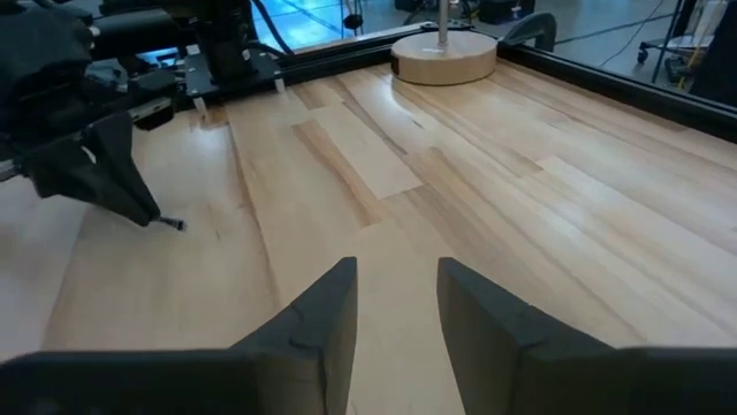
viewer distance to the surface at (23,280) (centimeters) ... 26.1
viewer distance to the surface at (392,244) (centimeters) ... 25.5
viewer distance to the surface at (670,126) (centimeters) ... 34.4
viewer distance to the surface at (387,123) (centimeters) ... 40.0
viewer distance to the surface at (260,188) (centimeters) ... 32.6
viewer distance to the surface at (407,121) (centimeters) ... 40.1
the surface at (183,277) range from camera (centimeters) ... 25.0
